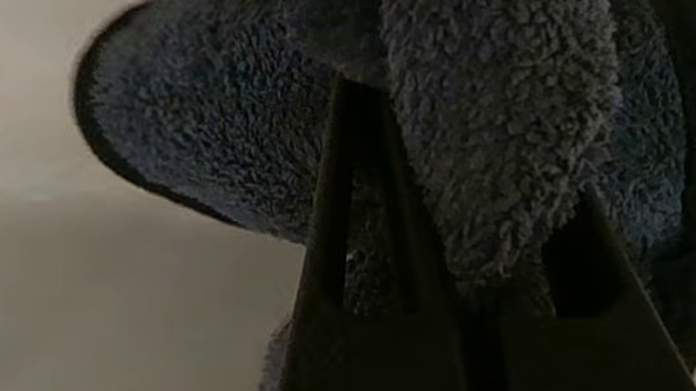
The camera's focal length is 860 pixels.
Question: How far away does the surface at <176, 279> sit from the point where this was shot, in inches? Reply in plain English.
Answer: From the viewpoint of this photo, the surface at <176, 279> is 9.8 inches away.

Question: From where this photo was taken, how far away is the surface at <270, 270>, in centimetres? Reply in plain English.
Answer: From where the picture was taken, the surface at <270, 270> is about 24.8 centimetres away.

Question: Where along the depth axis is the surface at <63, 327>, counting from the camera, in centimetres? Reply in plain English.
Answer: The estimated depth of the surface at <63, 327> from the camera is 24.6 centimetres.

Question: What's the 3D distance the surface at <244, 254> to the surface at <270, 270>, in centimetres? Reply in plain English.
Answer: The straight-line distance between the surface at <244, 254> and the surface at <270, 270> is 0.9 centimetres.

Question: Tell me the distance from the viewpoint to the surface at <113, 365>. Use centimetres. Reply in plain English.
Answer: Measured from the camera, the surface at <113, 365> is 24.5 centimetres away.

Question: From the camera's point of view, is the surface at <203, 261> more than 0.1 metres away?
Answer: yes

